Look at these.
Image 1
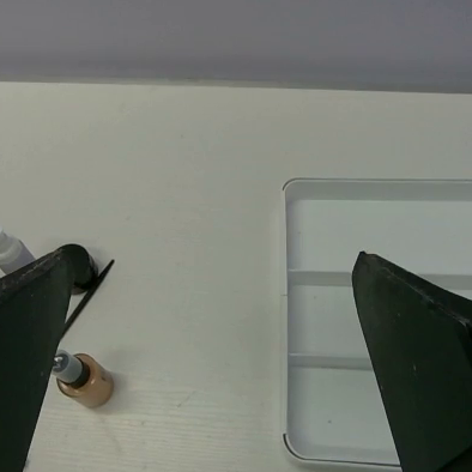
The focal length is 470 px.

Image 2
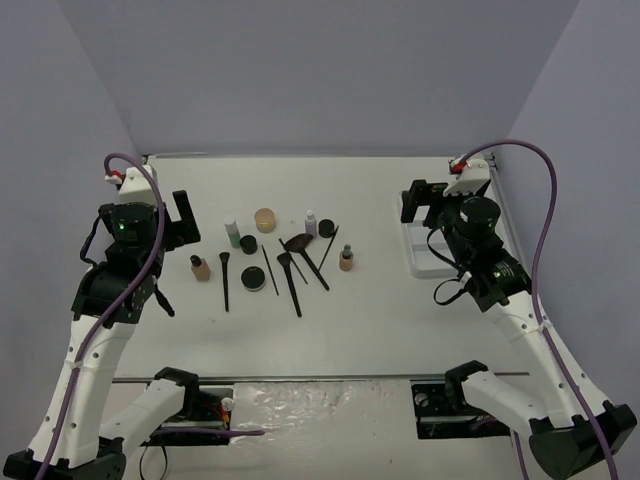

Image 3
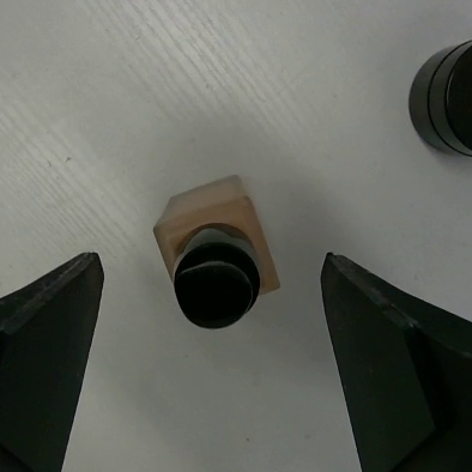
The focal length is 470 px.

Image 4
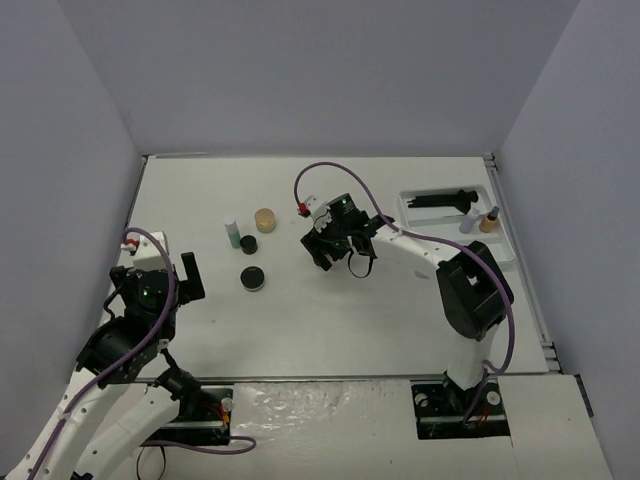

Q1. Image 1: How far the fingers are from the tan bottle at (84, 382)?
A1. around 29.2cm

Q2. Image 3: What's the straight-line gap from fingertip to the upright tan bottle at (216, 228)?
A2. around 2.1cm

